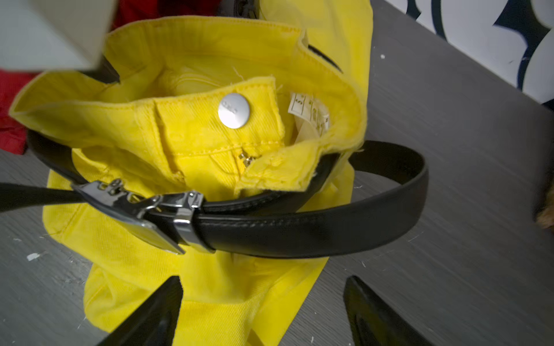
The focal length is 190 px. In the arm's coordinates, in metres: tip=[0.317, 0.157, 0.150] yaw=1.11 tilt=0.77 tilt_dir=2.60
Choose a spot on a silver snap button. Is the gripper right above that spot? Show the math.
Silver snap button: pixel (233, 111)
Spot straight below the gripper: (259, 259)
Offset right in the image ≈ -0.023 m
Offset up in the image ≈ 0.087 m
Image right, in the arm's axes = (cos(yaw), sin(yaw)) = (cos(1.11), sin(1.11)) = (0.445, 0.896)
Image up, in the arm's axes = (-sin(yaw), cos(yaw)) = (-0.896, 0.445)
Move = offset right · image right + offset up · image up = -0.023 · (0.445, 0.896) + 0.087 · (-0.896, 0.445) = (-0.088, 0.018) m
Goal = tip + move = (0.317, 0.157) + (-0.088, 0.018) = (0.229, 0.175) m
Length of the move = √((-0.088)² + 0.018²) = 0.090 m
Lined up (within 0.02 m)? 0.090 ≥ 0.02, so no
